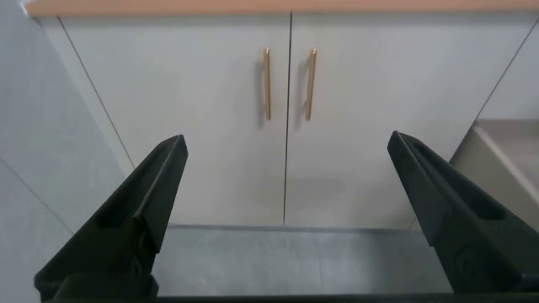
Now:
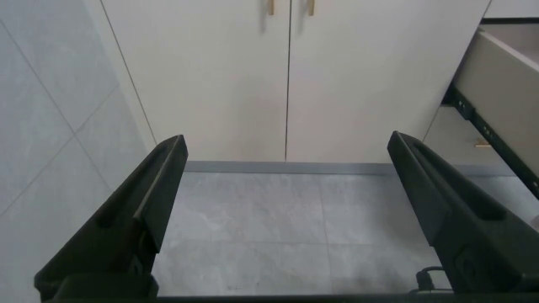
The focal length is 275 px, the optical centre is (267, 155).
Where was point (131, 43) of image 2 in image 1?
[131, 135]
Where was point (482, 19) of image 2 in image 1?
[477, 120]
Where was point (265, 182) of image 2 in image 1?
[265, 238]
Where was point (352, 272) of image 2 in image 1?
out of view
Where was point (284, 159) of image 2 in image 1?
[282, 222]
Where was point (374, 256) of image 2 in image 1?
out of view
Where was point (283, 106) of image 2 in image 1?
[281, 184]
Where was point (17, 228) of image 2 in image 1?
out of view
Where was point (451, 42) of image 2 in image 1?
[447, 137]
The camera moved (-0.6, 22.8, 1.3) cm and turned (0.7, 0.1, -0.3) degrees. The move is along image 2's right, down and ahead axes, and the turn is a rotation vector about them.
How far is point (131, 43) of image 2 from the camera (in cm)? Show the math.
In image 1: (131, 135)
Lens distortion: small
Without the rotation = (131, 135) rotated by (-0.7, -0.1, 0.3) degrees = (131, 138)
Parallax in y = 138 − 43 = 95 px
Pixels from centre = 138 − 155 = -17 px
Depth = (focal length × move down − pixels from centre × move ahead) / parallax = (275 × 22.8 − (-17) × 1.3) / 95 = (6270 − (-22.1)) / 95 = 6292.1 / 95 = 66.2 cm
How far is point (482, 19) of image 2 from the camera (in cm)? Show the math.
In image 1: (477, 120)
Lens distortion: too large to triangulate
Depth by eye ≈ 58.9 cm
